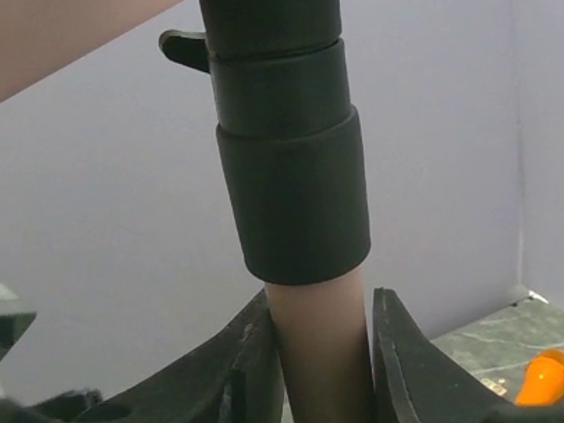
Give me the range from the camera to the point at x=206, y=420.
Roughly 2.8 inches
Range to the point at x=389, y=138?
Roughly 28.3 inches
i need the depth for the point at x=366, y=354
Roughly 4.9 inches
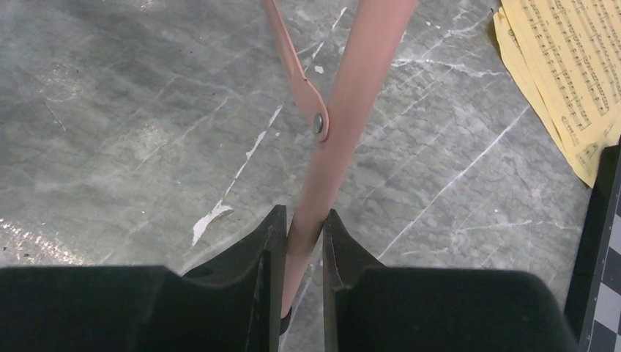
Give me the range from the camera to the point at x=89, y=235.
Roughly 7.0 inches
Range to the point at x=85, y=301?
Roughly 1.2 inches
i need the depth for the point at x=425, y=41
Roughly 11.0 inches
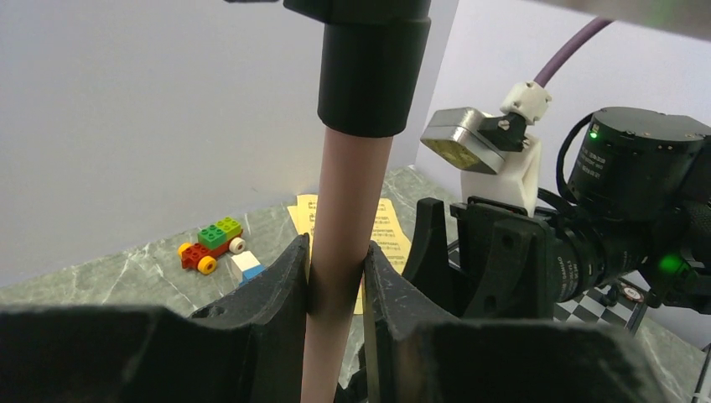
Give me the range from the camera to the point at x=479, y=133.
Roughly 7.9 inches
Range to the point at x=46, y=379?
Roughly 1.2 inches
i need the depth for the point at x=38, y=22
Roughly 15.6 inches
